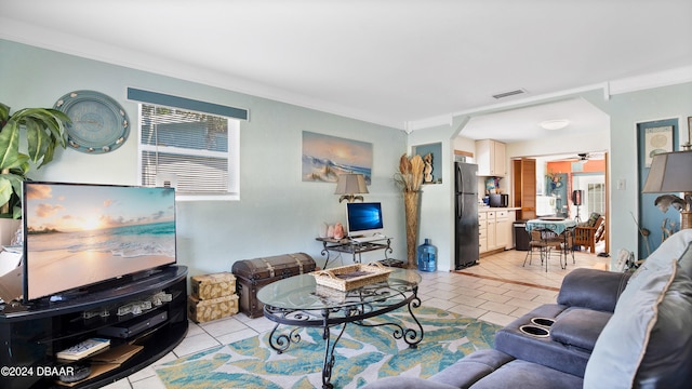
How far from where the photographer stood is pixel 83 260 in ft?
7.43

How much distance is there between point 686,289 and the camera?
109 centimetres

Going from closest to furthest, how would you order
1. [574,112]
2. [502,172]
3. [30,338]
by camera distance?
[30,338], [574,112], [502,172]

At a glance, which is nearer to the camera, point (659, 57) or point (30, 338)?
point (30, 338)

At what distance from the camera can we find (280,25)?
2549 millimetres

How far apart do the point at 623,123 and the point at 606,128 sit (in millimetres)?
2890

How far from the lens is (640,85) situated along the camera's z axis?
365cm

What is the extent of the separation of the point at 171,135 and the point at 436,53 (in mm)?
2632

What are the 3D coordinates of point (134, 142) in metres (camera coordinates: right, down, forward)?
(-1.90, -0.47, 3.05)

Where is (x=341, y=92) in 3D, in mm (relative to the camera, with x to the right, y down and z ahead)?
(-60, -1257, 4160)

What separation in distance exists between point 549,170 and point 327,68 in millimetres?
9016

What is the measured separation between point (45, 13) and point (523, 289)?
5412mm

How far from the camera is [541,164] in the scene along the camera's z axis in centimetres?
959

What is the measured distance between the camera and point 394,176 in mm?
5645

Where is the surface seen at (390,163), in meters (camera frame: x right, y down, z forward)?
(0.74, -0.51, 5.58)

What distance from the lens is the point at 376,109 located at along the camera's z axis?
4.99m

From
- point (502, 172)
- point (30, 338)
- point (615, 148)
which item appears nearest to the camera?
point (30, 338)

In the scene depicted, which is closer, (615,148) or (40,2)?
(40,2)

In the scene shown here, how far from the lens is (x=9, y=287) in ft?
6.77

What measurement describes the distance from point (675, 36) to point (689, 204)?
4.50 ft

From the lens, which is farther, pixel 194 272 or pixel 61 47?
pixel 194 272

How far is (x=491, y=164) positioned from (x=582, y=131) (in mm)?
1704

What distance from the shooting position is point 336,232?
436 centimetres
